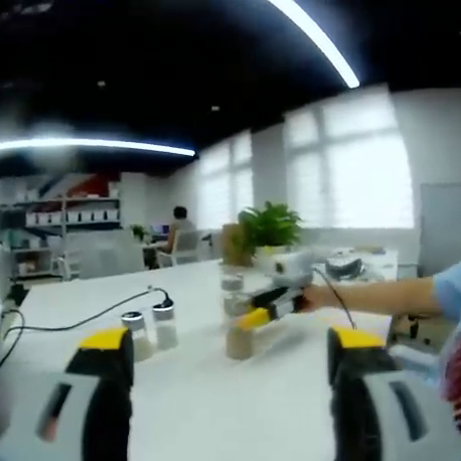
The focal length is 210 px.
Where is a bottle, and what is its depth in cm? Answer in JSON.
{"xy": [132, 319], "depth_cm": 32.7}
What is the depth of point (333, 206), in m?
2.38
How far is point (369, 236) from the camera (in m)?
2.03
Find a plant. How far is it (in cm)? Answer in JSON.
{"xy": [273, 225], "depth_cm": 106.6}
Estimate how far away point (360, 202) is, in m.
2.10
